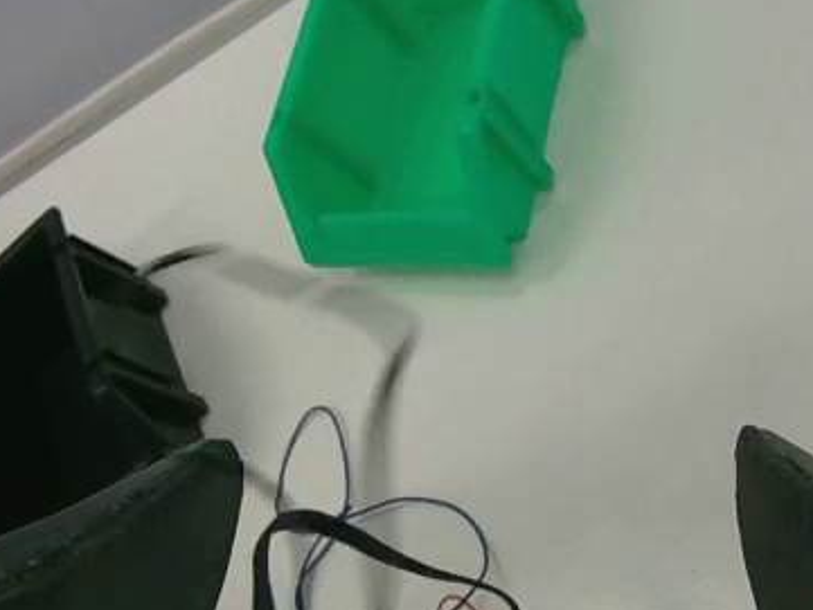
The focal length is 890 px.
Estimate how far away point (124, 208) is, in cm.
59.7
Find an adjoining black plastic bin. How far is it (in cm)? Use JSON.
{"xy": [52, 386], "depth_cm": 55.6}
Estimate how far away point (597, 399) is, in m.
0.39
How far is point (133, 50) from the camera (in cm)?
64.9
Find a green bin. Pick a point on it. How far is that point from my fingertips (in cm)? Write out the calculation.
Where the fingertips would meet: at (484, 456), depth: about 14.9 cm
Green bin: at (444, 21), depth: about 50.5 cm
Forward = object depth - fingertip depth = 50.5 - 14.9 = 35.6 cm
Right of the fingertips: about -3.5 cm
Down from the fingertips: about -20.1 cm
Straight-line distance = sqrt(forward^2 + right^2 + down^2) = sqrt(35.6^2 + (-3.5)^2 + (-20.1)^2) = 41.0 cm
